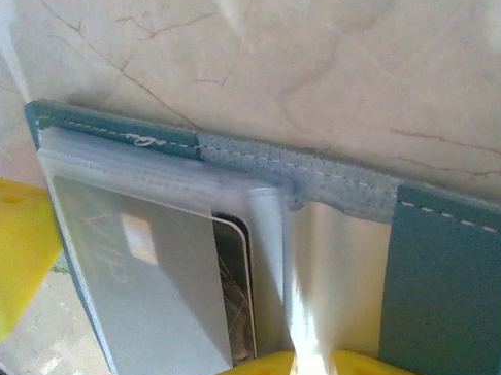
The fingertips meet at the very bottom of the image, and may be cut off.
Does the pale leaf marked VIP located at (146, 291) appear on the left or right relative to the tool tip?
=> left
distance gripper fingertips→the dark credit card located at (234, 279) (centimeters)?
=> 3.0 cm
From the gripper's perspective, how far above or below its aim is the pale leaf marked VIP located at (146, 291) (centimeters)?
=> 1.4 cm up
